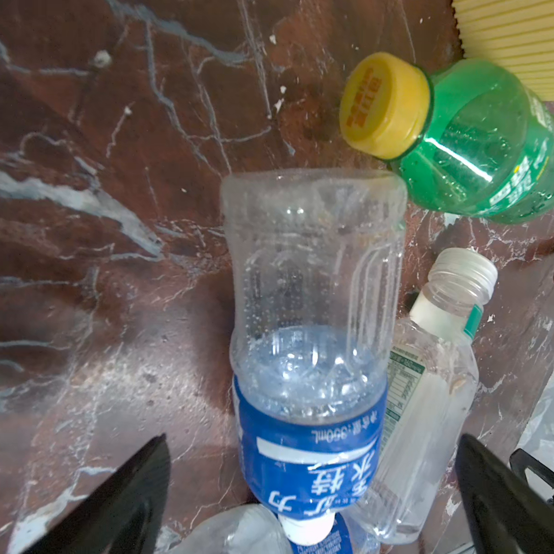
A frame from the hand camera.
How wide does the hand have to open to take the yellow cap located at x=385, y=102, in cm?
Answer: Around 3.1 cm.
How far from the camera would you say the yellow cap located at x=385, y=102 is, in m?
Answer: Around 0.104 m.
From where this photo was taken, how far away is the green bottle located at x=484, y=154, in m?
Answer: Around 0.126 m.
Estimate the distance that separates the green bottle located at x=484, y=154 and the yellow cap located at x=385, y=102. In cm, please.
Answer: Around 5.1 cm.
